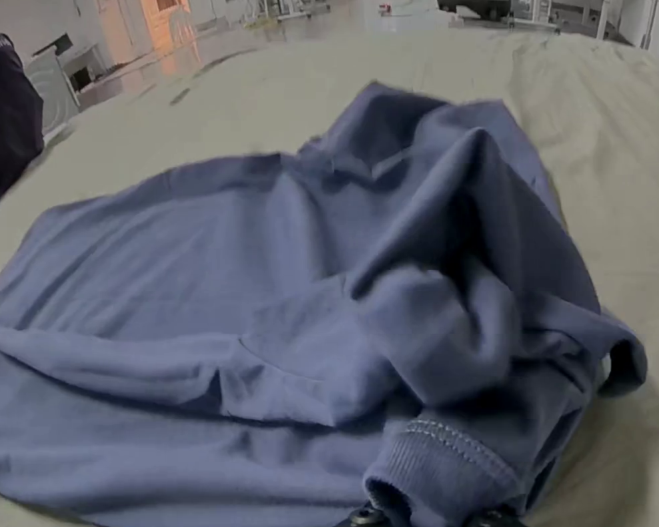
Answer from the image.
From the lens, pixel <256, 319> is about 20.1 centimeters away.
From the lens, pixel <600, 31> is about 238.3 centimeters away.
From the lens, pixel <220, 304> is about 24.0 centimeters away.
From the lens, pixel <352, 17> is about 398.2 centimeters away.
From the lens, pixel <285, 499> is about 13.7 centimeters away.
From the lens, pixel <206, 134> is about 46.7 centimeters away.
